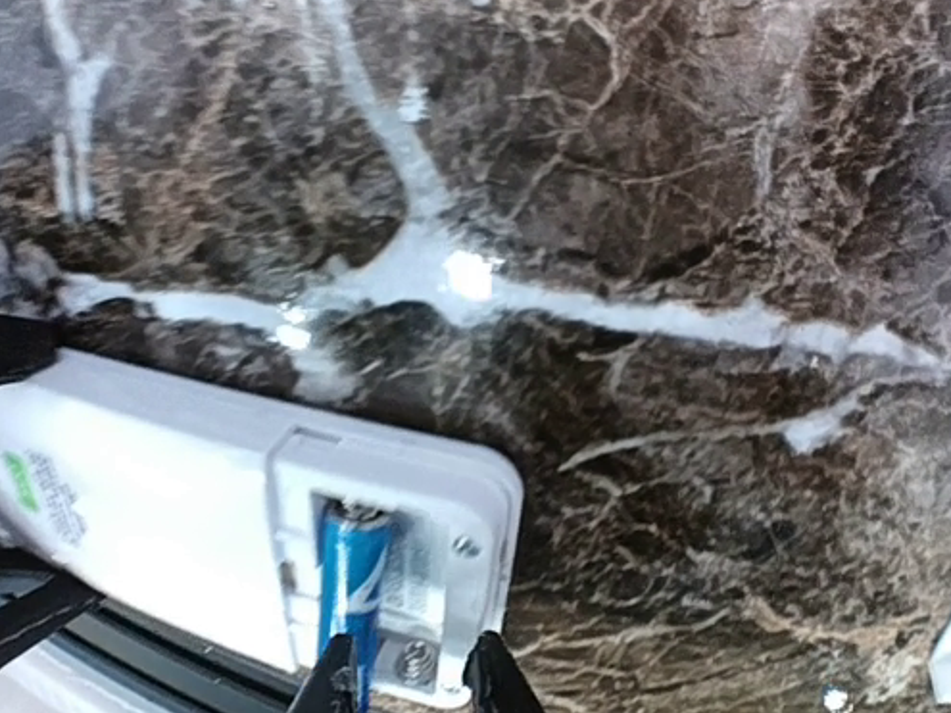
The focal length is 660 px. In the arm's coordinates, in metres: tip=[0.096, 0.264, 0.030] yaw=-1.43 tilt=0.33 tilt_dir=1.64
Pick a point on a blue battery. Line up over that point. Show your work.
Blue battery: pixel (356, 544)
Going straight down, the gripper lands at: (433, 618)
Error right in the picture ≈ -0.012 m
Error up in the picture ≈ 0.017 m
Picture right, in the arm's axes = (cos(yaw), sin(yaw)) = (cos(-1.43), sin(-1.43)) = (0.140, -0.990)
Picture up, in the arm's axes = (-sin(yaw), cos(yaw)) = (0.990, 0.140)
Move = error right · picture right + error up · picture up = -0.012 · (0.140, -0.990) + 0.017 · (0.990, 0.140) = (0.015, 0.014) m
New position = tip + move = (0.096, 0.264) + (0.015, 0.014) = (0.111, 0.278) m
Distance to move = √(0.015² + 0.014²) = 0.021 m
Lined up before moving (within 0.02 m)? 0.021 ≥ 0.02, so no
